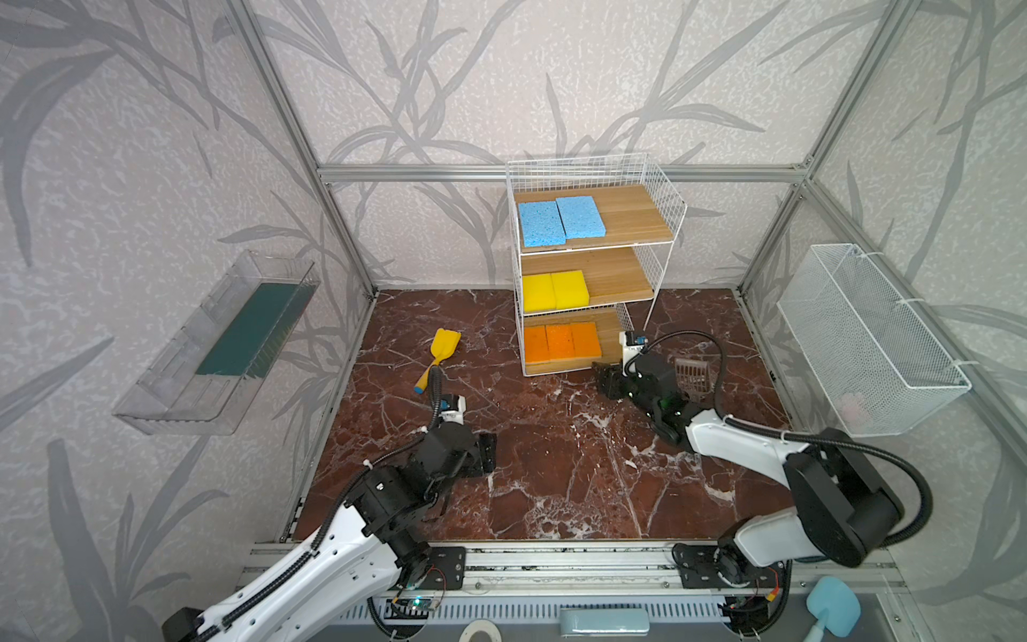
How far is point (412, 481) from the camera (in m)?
0.56
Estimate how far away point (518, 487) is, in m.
0.85
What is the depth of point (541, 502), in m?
0.84
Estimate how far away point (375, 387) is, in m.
1.02
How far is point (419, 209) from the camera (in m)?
1.07
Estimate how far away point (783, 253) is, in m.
1.10
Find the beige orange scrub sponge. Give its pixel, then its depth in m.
(542, 342), 1.068 m
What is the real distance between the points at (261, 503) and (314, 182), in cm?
72.7
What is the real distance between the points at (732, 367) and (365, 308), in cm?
110.0
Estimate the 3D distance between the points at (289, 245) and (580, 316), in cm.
75.5
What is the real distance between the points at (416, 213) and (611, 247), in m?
0.60
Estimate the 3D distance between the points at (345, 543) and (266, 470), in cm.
48.1
